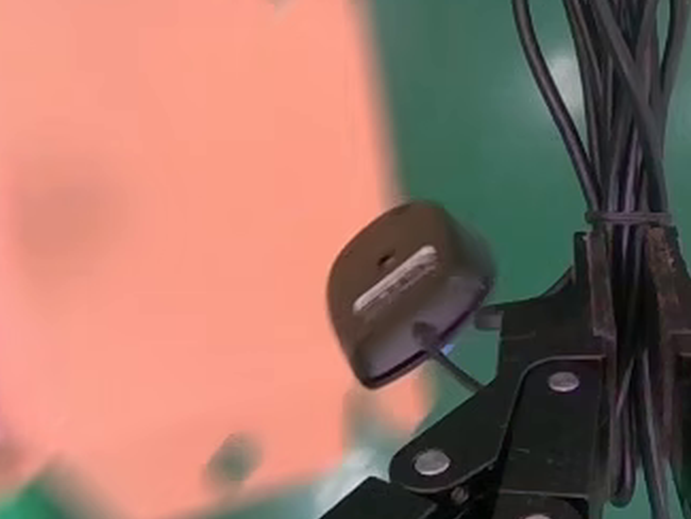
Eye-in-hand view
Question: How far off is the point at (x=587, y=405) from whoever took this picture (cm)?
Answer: 10.9 centimeters

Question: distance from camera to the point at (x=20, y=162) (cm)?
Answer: 52.4 centimeters

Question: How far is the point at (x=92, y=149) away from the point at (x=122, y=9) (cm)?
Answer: 8.7 centimeters

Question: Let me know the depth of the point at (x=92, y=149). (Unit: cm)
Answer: 54.4 centimeters

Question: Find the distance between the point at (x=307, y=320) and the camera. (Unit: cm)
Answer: 60.4 centimeters

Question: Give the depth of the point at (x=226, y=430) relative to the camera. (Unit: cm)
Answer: 56.2 centimeters

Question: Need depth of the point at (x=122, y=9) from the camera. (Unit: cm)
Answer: 56.8 centimeters

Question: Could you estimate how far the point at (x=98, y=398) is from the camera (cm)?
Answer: 52.7 centimeters

